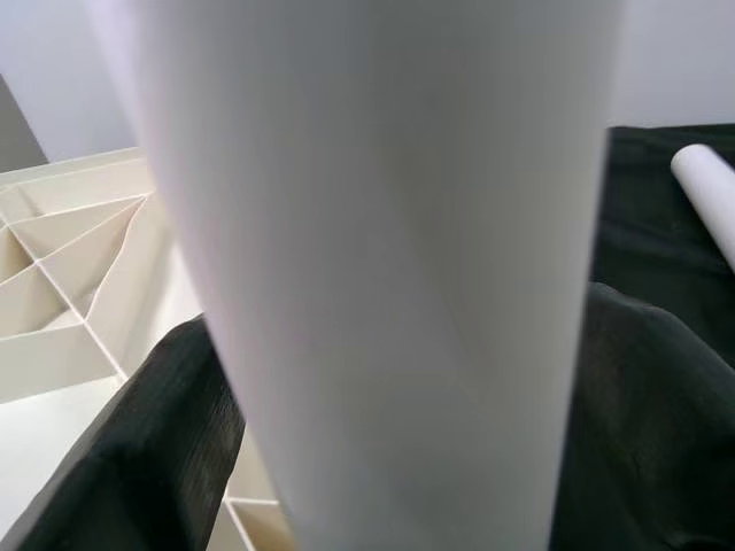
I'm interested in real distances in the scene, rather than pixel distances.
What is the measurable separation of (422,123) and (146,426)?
0.162 ft

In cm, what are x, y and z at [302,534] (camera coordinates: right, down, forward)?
(-0.9, 3.7, 6.4)

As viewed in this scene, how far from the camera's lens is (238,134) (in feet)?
0.16

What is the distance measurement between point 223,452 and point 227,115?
46 millimetres

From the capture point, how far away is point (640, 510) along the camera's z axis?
0.207 feet

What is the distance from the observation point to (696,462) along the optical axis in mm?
56

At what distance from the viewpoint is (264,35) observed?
43 millimetres

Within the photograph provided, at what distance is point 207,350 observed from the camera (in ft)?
0.22

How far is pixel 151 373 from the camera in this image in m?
0.06

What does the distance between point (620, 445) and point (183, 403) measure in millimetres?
60

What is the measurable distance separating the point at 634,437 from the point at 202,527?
60mm

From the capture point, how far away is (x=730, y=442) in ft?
0.18

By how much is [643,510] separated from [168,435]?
6.5 centimetres

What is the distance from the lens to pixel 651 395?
0.204ft

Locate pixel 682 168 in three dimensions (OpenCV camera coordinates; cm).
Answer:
(26.6, -8.7, 38.6)

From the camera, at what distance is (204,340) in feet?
0.22

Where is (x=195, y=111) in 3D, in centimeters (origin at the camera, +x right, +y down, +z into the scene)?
(-2.0, -1.9, 5.4)

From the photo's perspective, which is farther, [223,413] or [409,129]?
[223,413]

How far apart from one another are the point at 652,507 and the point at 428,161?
0.181 ft
